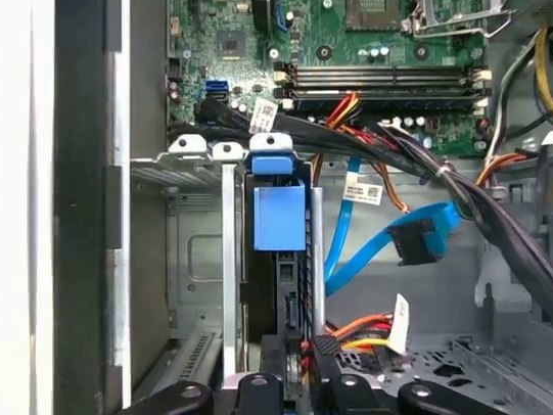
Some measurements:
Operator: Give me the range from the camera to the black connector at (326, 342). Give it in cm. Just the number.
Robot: 15.0
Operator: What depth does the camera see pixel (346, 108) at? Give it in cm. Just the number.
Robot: 24.4
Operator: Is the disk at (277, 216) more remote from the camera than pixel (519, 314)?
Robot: No.
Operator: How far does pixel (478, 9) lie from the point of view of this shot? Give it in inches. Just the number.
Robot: 12.1
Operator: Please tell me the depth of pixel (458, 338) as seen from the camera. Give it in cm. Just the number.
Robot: 32.1
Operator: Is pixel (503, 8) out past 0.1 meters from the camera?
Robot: Yes.
